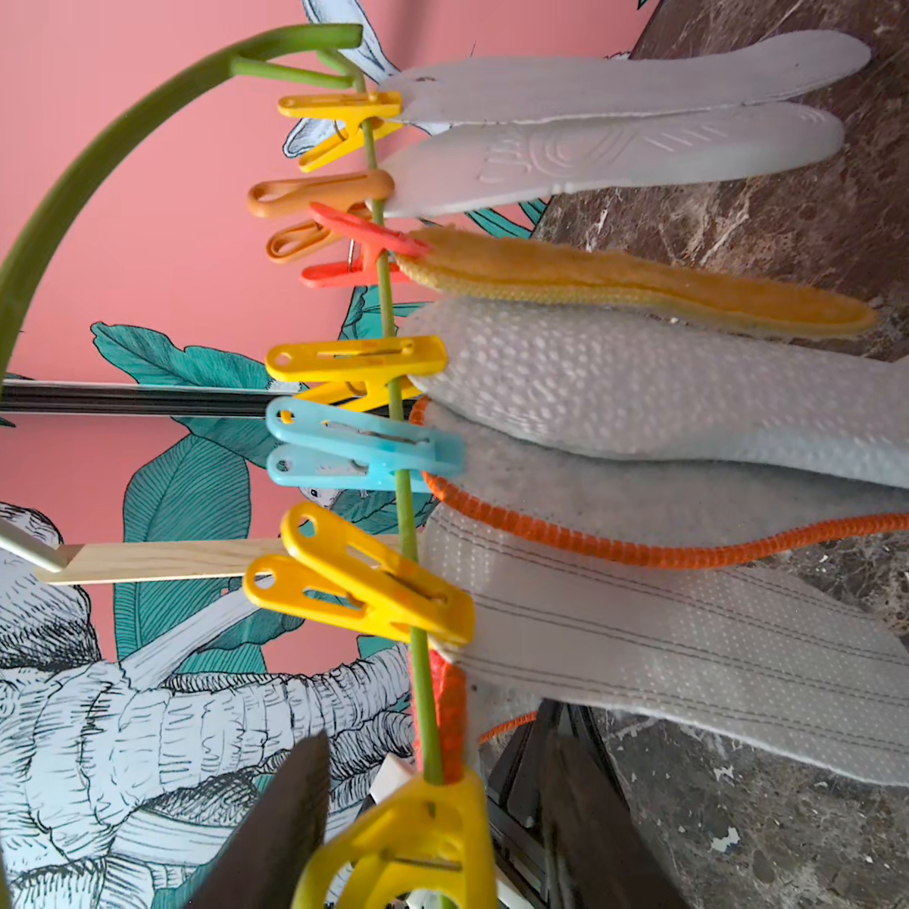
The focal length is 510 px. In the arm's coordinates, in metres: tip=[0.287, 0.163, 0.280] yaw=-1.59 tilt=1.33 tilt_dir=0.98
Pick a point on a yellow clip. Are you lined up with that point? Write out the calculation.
Yellow clip: pixel (418, 844)
Where the gripper would land if lowered vertically: (437, 757)
Gap right in the picture ≈ 0.004 m
Gap up in the picture ≈ -0.012 m
Picture right, in the arm's axes = (cos(yaw), sin(yaw)) = (cos(-1.59), sin(-1.59)) = (-0.019, -1.000)
Picture up, in the arm's axes = (-sin(yaw), cos(yaw)) = (1.000, -0.019)
Move = gap right * picture right + gap up * picture up = 0.004 * (-0.019, -1.000) + (-0.012) * (1.000, -0.019) = (-0.012, -0.004) m
Goal = tip + move = (0.287, 0.163) + (-0.012, -0.004) = (0.275, 0.159) m
Length of the move = sqrt((-0.012)^2 + (-0.004)^2) = 0.013 m
Lined up (within 0.02 m)? 0.013 < 0.02, so yes
